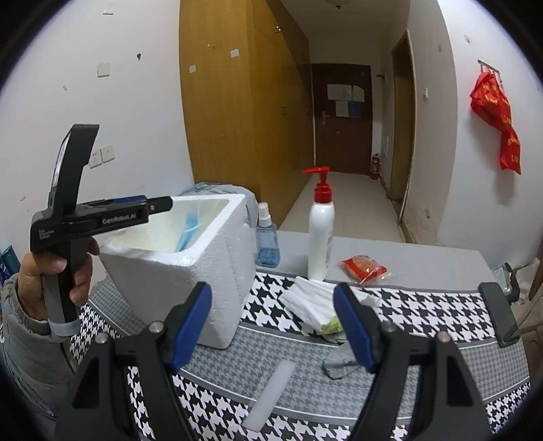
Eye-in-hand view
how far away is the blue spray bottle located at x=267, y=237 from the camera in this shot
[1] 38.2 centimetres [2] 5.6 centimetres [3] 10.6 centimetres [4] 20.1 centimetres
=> [1]
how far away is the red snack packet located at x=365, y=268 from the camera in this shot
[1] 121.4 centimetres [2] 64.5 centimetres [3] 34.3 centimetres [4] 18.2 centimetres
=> [3]
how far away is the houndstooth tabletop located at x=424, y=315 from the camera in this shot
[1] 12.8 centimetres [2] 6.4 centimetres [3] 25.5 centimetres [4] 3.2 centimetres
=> [3]
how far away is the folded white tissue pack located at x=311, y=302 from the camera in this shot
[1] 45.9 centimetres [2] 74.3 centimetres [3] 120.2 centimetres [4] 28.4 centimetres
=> [4]
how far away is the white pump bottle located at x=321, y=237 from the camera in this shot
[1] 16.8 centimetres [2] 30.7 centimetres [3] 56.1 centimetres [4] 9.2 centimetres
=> [2]
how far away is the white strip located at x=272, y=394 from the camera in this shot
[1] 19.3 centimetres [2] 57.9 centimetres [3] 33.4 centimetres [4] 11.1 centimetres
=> [1]
